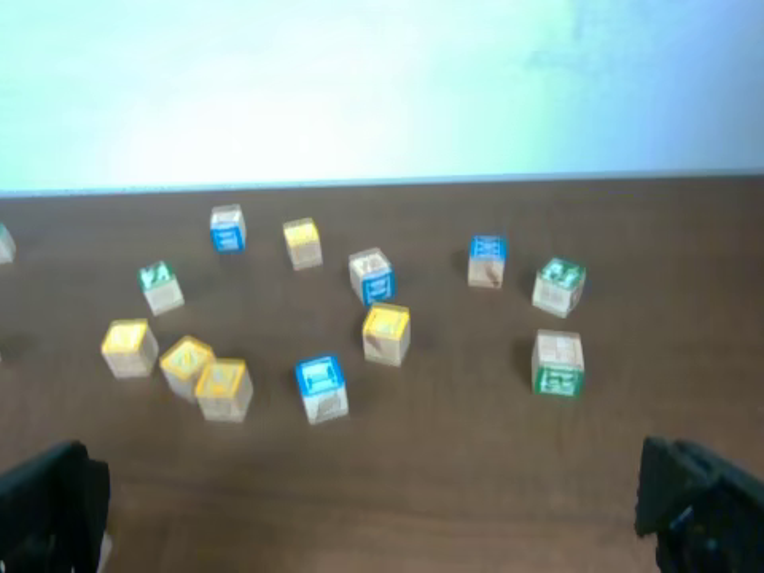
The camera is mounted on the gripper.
Input: Is the blue-faced cube at <228, 229> a place that the block at <320, 374> reaches by moving closer to the camera or farther from the camera? Return JSON.
Output: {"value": "farther"}
Input: Does the block at <320, 374> come in narrower than 6 cm? Return JSON.
Output: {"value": true}
Input: Please state whether the blue-faced cube at <228, 229> is down or up from the block at <320, 374> in the image frame. Return JSON.
Output: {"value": "up"}
Input: Which direction must the blue-faced cube at <228, 229> be moved, horizontally, to be centred in the photograph? Return JSON.
Output: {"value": "right"}
